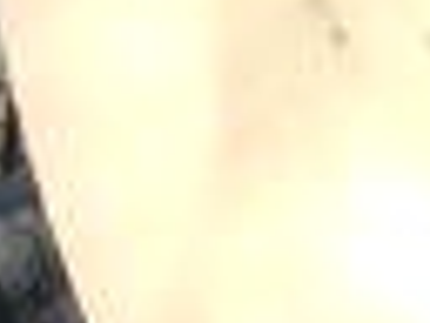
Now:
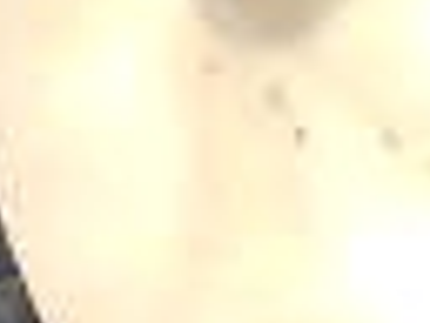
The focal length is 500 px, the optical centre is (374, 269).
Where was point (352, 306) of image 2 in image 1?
[375, 220]
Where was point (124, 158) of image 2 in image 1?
[155, 62]
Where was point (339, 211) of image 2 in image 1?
[370, 122]
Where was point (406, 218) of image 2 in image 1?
out of view
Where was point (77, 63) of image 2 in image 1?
out of view
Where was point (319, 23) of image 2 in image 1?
out of view
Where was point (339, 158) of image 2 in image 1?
[375, 67]
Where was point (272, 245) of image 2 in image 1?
[298, 154]
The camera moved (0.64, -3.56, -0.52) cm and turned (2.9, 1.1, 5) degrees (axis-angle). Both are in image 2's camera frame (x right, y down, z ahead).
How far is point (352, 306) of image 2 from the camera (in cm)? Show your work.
Same point in image 1: (375, 220)
Lens distortion: small
Without the rotation = (375, 220) rotated by (-2.9, -1.1, -5) degrees = (362, 246)
Parallax in y = 246 - 306 = -60 px
Pixels from centre = 246 - 269 = -23 px
Depth = (focal length * move down - pixels from centre * move ahead) / parallax = (500 * (-3.56) - (-23) * (-0.52)) / (-60) = (-1780 - 11.96) / (-60) = -1791.96 / (-60) = 29.9 cm
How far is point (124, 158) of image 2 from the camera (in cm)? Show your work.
Same point in image 1: (155, 62)
Lens distortion: too large to triangulate
Estimated depth: about 32.5 cm
